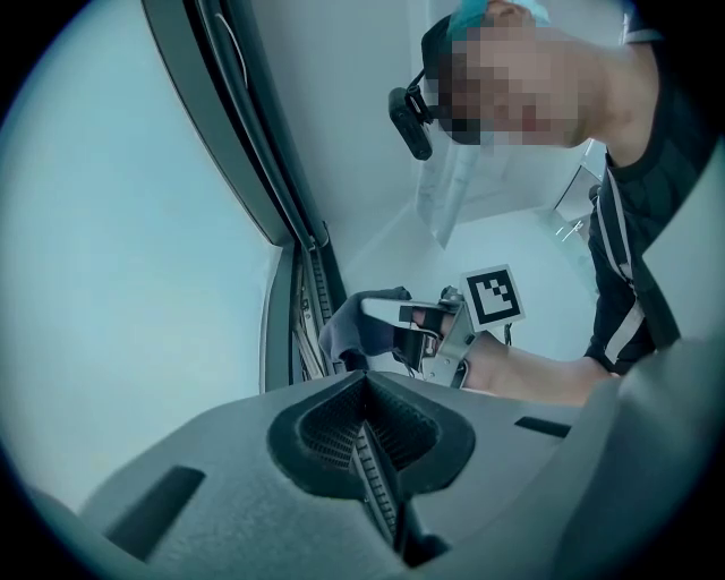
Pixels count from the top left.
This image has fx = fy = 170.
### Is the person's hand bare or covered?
Covered by a dark glove

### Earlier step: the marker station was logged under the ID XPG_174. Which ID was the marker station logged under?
The marker station was logged under the ID XPG_174.

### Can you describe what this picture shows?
A wide fisheye view past a grey gripper shows a person in dark clothing with a blurred face and a head-mounted device, reaching toward a dark frame with a gloved hand that has a metal device and a black-and-white square marker attached.

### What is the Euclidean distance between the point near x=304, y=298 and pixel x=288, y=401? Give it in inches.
10.4 inches

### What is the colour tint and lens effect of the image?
Bluish-green tint with fisheye distortion

